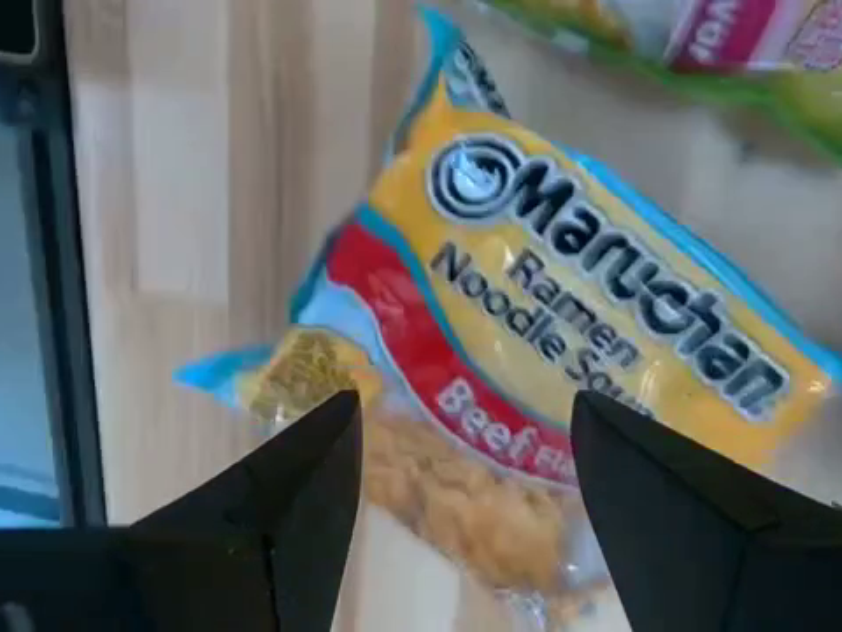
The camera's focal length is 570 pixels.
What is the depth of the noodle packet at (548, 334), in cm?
13.1
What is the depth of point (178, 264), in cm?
17.8
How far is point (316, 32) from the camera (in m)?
0.15
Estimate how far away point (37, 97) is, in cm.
16.2
